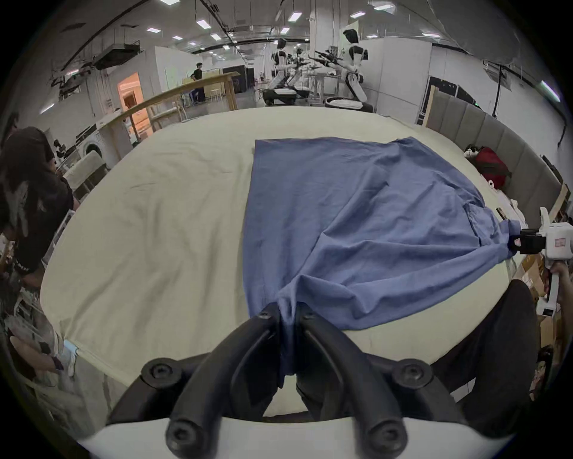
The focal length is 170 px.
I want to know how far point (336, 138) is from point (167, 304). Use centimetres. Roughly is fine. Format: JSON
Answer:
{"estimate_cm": 51}
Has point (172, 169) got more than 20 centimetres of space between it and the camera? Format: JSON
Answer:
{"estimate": true}
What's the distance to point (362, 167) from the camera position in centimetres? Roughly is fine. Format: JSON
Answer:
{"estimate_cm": 31}
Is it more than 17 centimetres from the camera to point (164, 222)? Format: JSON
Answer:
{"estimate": true}
